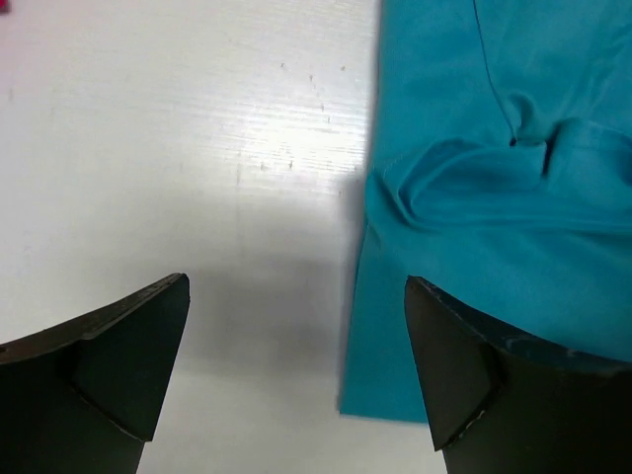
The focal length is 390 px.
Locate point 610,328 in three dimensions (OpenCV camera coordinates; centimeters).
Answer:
(19.5, 5.7, 24.8)

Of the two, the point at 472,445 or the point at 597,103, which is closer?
the point at 472,445

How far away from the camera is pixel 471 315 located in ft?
0.331

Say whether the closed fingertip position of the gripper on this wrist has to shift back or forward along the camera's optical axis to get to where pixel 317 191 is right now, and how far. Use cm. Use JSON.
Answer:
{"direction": "forward", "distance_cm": 9.6}

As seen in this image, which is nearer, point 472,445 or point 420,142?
point 472,445

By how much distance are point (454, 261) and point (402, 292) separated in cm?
3.7

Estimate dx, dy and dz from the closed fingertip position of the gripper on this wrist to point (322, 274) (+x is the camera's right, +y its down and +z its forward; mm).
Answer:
(14, 5, 103)

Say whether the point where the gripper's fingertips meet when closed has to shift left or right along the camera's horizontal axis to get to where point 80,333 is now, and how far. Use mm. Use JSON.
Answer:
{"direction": "left", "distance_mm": 47}

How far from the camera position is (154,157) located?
0.781 ft

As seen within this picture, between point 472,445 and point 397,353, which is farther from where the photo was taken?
point 397,353

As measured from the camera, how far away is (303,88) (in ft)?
0.779

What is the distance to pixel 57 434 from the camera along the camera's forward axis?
0.075m

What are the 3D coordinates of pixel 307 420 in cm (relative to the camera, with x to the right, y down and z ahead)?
(-0.1, 12.3, 26.5)

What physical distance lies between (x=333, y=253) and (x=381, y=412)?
11.2cm

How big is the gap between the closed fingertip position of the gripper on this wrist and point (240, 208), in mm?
109

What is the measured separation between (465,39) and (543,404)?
227 mm

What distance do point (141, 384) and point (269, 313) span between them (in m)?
0.146

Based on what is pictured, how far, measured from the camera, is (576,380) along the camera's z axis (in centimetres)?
5.3

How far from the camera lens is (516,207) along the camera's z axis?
0.229m

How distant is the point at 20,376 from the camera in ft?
0.214

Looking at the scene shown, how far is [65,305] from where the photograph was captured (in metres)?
0.246

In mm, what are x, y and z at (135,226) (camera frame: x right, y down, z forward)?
(-108, -9, 242)

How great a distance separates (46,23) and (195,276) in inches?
6.78

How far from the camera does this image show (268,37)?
0.233m

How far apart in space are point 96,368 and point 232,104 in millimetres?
187
